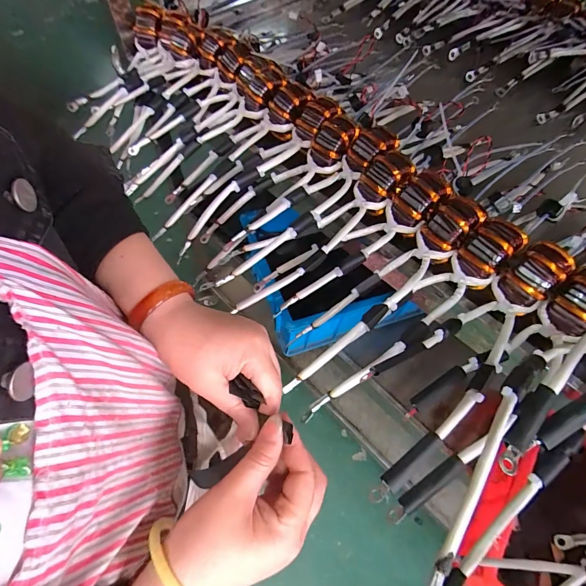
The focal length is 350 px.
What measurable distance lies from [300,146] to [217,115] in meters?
0.156

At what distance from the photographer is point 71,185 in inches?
11.59

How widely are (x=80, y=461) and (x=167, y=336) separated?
0.355 ft

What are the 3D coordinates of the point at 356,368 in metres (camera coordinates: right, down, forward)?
(0.141, 0.169, 0.797)

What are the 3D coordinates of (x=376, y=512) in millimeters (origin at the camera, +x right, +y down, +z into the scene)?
(254, 665, 1090)

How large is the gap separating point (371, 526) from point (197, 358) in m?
1.081

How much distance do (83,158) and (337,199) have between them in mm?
281

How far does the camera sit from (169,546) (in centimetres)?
21.6

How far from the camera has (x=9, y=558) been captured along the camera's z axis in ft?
0.444

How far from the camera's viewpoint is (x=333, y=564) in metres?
1.038

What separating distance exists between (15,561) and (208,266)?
1.243 feet

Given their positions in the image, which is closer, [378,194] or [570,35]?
[378,194]

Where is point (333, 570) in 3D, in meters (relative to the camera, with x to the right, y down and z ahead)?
(0.117, 0.794, 1.031)

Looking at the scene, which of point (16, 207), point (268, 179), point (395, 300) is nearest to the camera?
point (16, 207)

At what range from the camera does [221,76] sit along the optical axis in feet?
1.909

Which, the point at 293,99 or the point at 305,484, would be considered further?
the point at 293,99

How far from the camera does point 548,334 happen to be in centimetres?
35.7

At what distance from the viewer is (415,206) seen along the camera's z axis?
0.421 metres

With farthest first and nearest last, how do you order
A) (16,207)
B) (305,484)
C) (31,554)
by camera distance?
(305,484) → (16,207) → (31,554)

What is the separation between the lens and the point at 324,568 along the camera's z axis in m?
1.034

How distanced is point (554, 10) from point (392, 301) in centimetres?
82.9

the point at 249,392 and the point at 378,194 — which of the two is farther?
the point at 378,194

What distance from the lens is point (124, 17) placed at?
631 millimetres
